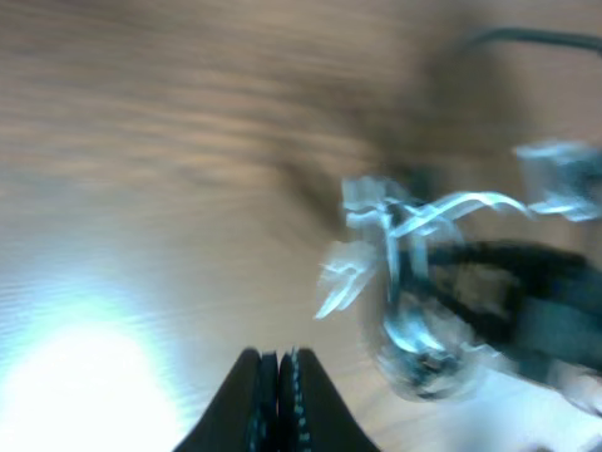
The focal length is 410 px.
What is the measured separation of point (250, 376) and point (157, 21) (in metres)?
0.23

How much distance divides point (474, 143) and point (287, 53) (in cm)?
22.5

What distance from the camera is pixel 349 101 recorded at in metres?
0.32

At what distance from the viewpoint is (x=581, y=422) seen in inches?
25.23

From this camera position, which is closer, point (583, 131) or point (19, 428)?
point (19, 428)

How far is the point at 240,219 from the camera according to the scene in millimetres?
280

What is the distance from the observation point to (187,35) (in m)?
0.24

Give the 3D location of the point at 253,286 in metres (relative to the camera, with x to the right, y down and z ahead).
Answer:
(-0.034, 0.044, 0.293)

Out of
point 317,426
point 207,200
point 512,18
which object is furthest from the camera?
point 512,18

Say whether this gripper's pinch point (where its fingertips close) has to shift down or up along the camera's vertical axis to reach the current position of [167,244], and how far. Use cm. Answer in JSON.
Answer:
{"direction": "up", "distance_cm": 2.2}

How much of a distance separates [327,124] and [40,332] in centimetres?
23.4

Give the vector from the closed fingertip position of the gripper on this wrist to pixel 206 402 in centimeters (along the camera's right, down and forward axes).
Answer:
(-6.1, 9.1, 18.8)

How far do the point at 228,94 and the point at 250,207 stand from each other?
77 mm

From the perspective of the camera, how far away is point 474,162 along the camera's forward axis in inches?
16.39

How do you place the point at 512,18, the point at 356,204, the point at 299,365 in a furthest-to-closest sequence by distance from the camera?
1. the point at 512,18
2. the point at 356,204
3. the point at 299,365

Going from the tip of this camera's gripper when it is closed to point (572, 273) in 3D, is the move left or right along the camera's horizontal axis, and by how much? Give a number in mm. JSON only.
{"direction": "right", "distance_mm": 146}

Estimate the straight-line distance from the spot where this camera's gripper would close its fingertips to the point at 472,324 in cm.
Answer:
18.1

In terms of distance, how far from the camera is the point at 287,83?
0.29 metres

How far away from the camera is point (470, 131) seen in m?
0.41

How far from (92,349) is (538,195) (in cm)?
49.0

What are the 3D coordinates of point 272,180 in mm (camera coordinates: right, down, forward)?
(-21, -33, 291)

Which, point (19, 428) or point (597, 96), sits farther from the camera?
point (597, 96)

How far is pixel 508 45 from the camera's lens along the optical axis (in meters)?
0.42

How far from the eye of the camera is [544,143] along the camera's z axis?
485 mm

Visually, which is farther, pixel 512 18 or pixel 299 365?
pixel 512 18

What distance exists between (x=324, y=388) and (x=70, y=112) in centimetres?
21.4

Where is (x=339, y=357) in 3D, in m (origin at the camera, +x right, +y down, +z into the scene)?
(0.032, 0.111, 0.347)
